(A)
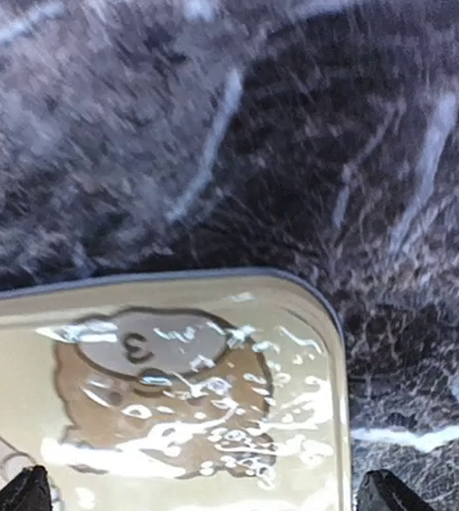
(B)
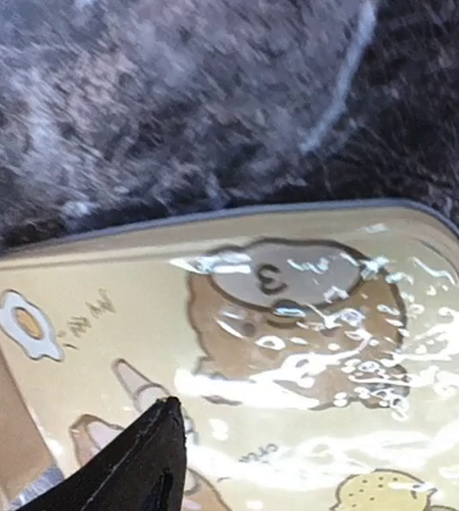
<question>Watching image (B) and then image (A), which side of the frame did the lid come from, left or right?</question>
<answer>right</answer>
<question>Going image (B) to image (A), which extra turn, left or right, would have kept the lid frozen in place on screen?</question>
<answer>left</answer>
